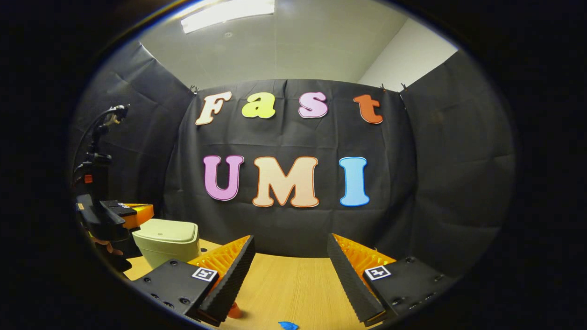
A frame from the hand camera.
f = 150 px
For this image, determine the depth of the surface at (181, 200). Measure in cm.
Roughly 79.8 centimeters.
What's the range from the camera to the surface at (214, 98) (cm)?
About 101.5 centimeters from the camera.
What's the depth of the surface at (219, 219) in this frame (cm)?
Roughly 76.4 centimeters from the viewpoint.
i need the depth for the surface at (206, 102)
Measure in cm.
Depth: 100.5 centimeters.
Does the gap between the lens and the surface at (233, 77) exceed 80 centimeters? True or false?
True.
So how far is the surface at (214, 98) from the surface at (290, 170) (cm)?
roughly 91.0 centimeters
